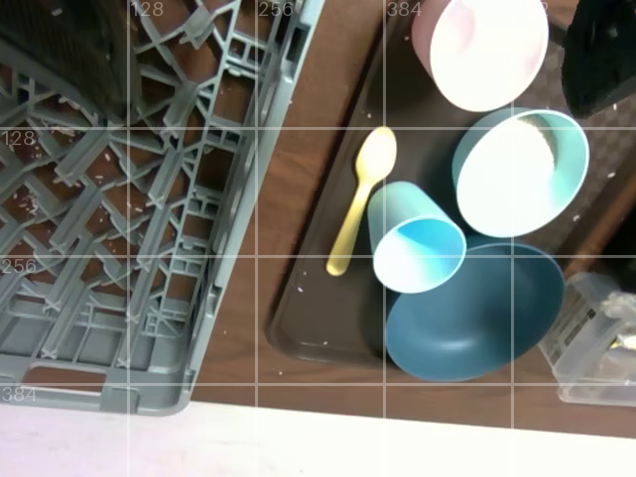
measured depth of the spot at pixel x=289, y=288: 0.448 m
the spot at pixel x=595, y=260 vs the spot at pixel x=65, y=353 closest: the spot at pixel x=65, y=353
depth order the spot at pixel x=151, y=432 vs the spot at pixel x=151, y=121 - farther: the spot at pixel x=151, y=432
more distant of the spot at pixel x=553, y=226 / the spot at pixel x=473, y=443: the spot at pixel x=473, y=443
